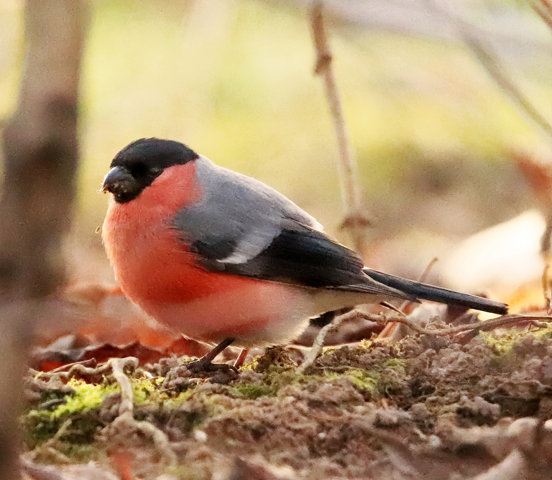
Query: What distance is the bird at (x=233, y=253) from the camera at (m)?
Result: Close to 0.351 m.
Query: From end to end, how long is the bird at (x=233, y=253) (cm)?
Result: 15.0 cm, roughly.
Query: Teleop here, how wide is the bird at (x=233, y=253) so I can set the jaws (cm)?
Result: Roughly 6.9 cm.
